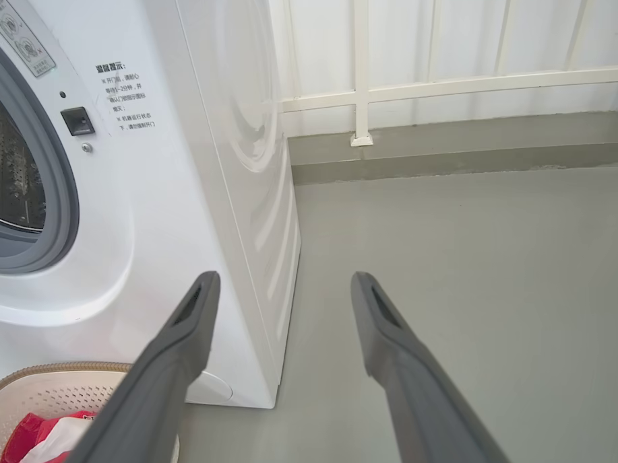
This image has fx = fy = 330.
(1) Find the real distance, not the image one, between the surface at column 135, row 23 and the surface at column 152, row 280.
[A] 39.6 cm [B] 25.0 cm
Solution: B
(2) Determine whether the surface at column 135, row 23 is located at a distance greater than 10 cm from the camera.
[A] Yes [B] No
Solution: A
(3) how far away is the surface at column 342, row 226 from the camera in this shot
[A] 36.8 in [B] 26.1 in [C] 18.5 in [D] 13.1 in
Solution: A
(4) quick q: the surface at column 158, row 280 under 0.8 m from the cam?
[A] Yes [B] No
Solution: A
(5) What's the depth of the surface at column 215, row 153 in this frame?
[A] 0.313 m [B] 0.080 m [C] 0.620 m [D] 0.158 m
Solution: A
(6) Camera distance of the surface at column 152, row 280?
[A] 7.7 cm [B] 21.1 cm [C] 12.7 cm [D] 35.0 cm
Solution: D
